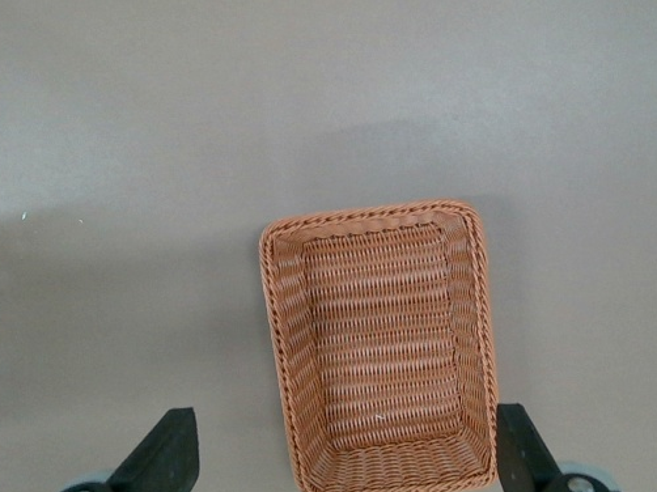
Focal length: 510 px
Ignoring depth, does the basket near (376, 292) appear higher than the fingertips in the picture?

Yes.

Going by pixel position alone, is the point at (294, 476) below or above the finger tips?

Below.

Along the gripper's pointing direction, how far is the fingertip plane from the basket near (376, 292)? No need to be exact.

44 centimetres.

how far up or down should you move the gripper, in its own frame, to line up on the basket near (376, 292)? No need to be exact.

Down by 7 centimetres.

